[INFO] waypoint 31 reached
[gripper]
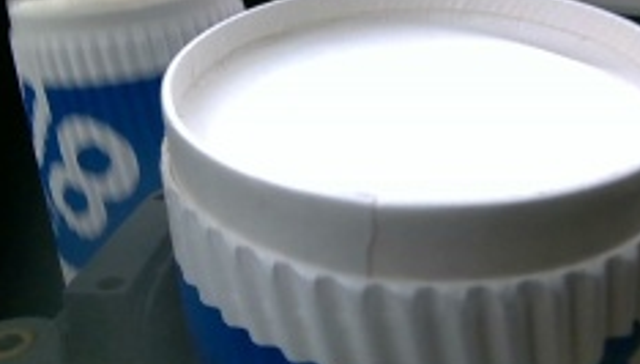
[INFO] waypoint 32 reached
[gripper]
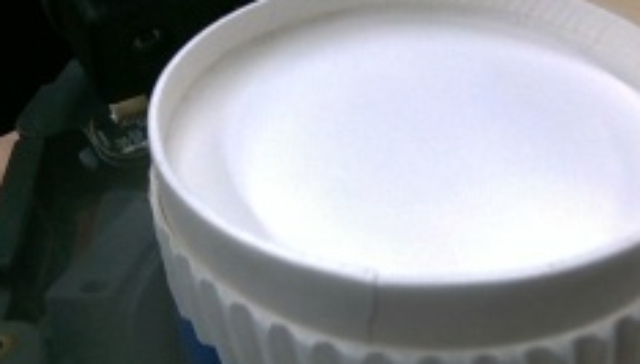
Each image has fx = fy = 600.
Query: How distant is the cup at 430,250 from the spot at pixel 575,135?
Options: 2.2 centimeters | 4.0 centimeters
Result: 2.2 centimeters
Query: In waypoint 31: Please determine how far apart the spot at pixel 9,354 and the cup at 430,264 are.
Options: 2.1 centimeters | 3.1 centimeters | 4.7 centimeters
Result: 4.7 centimeters
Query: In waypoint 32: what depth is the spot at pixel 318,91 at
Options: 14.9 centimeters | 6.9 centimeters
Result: 6.9 centimeters
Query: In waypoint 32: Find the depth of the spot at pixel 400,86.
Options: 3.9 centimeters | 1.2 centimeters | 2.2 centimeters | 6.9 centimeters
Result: 6.9 centimeters
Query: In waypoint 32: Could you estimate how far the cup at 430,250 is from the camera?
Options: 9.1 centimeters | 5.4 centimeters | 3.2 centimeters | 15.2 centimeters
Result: 5.4 centimeters
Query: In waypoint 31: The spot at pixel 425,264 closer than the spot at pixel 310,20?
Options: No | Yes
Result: Yes
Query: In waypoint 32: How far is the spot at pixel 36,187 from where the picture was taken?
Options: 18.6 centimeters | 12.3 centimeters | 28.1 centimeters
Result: 12.3 centimeters
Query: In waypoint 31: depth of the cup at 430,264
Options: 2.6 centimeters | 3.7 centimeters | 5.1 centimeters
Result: 5.1 centimeters
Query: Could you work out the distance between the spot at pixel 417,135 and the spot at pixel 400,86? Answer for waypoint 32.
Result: 0.8 centimeters.
